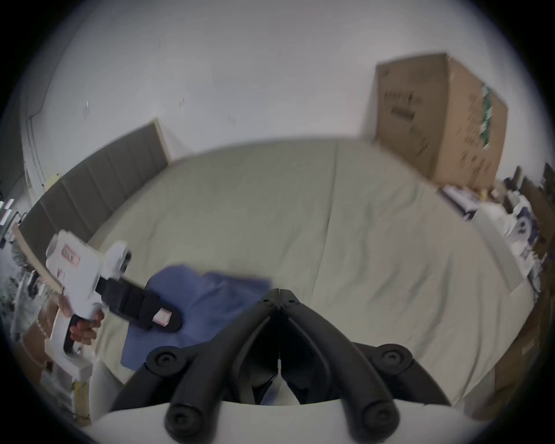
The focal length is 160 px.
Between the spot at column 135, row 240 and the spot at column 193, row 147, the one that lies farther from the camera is the spot at column 193, row 147.
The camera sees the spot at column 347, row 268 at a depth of 25 cm.
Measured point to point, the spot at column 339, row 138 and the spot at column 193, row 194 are 83 cm apart.
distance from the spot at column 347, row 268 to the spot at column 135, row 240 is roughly 56 cm
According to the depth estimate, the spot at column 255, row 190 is 47 cm from the camera.
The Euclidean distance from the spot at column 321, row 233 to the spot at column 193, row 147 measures 115 cm.
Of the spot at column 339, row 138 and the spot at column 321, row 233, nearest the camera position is the spot at column 321, row 233.
